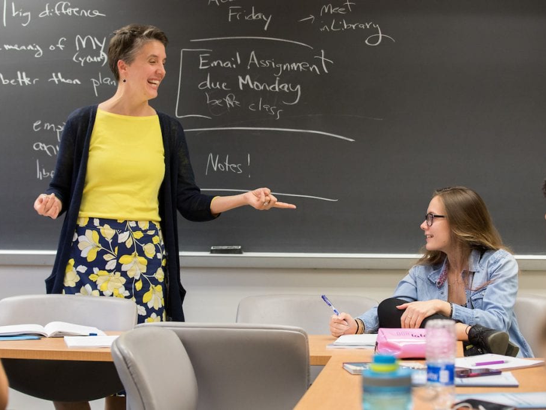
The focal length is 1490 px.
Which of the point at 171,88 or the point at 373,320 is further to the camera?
the point at 171,88

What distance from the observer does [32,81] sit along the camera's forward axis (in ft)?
27.1

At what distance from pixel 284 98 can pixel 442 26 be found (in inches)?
36.1

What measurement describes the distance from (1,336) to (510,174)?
3198mm

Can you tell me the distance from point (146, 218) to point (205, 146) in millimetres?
1394

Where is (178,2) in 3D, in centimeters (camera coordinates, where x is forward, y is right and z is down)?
(809, -51, -110)

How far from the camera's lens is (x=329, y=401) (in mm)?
3409

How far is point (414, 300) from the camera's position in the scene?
21.1 ft

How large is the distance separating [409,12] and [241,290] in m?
1.73

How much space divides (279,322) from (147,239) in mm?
720

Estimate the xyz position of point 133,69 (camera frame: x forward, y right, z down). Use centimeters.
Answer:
(675, -63, -61)

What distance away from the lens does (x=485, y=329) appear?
5.24m

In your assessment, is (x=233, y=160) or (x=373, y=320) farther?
(x=233, y=160)

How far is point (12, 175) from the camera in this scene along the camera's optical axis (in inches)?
325

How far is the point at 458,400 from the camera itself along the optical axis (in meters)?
3.26

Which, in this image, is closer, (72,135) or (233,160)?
(72,135)

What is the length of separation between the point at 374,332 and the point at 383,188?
5.88 feet

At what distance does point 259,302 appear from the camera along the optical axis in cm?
683

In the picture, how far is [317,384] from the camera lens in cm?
378

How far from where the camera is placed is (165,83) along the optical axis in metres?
8.09

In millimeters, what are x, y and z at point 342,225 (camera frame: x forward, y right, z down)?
(7887, 369, 108)
